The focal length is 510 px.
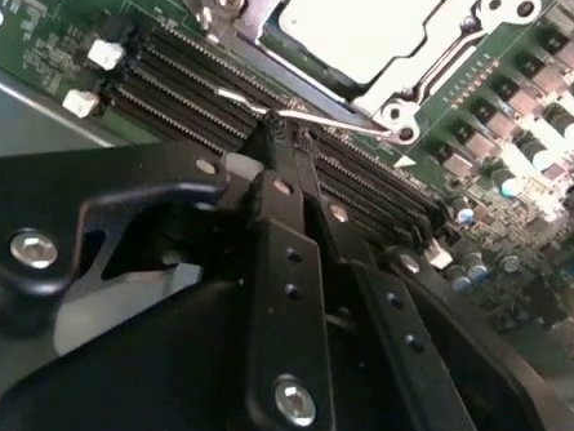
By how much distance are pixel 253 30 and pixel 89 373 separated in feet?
0.420

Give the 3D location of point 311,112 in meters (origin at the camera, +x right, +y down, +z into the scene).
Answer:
(0.009, -0.038, 0.188)

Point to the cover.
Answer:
(477, 1)

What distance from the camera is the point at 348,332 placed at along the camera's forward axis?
0.305 feet

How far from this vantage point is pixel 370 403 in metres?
0.080

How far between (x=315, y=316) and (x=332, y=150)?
0.122m

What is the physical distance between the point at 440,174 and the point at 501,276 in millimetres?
66

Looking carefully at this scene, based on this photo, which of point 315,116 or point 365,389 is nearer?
point 365,389

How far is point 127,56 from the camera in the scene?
6.42 inches

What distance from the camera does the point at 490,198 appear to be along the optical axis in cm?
21.4

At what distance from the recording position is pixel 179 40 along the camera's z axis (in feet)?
0.551

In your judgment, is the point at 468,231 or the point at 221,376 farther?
the point at 468,231

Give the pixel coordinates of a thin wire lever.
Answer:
(329, 123)

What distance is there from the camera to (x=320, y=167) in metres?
0.200

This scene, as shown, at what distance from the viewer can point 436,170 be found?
0.674 feet

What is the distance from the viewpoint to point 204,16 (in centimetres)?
16.0

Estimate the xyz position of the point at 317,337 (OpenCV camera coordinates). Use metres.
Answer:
(0.004, 0.018, 0.077)

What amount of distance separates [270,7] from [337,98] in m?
0.040
